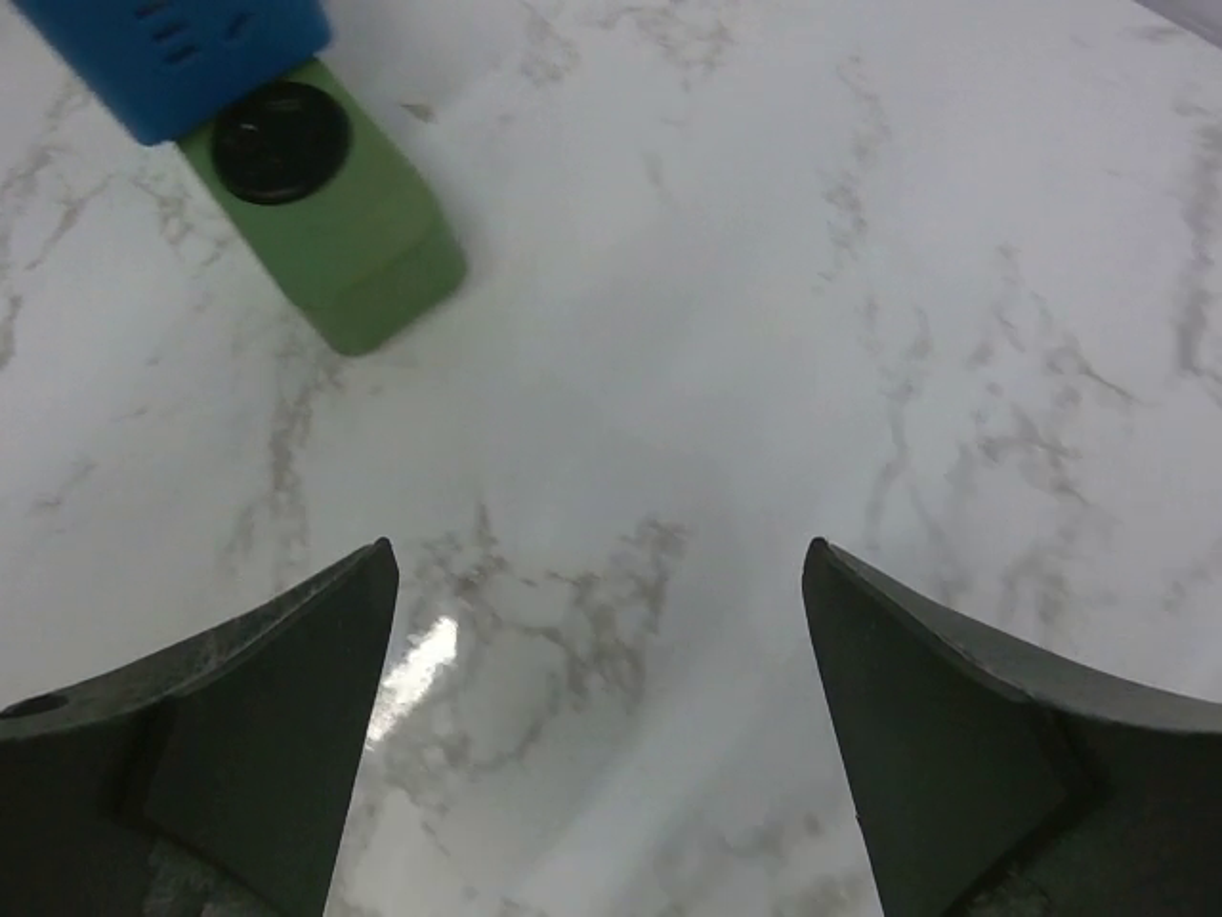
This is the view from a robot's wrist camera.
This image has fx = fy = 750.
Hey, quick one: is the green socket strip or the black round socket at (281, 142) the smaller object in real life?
the black round socket
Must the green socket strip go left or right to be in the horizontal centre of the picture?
right
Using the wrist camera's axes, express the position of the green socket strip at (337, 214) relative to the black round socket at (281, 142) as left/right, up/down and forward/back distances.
16 millimeters to the right, 20 millimeters down, 5 millimeters back
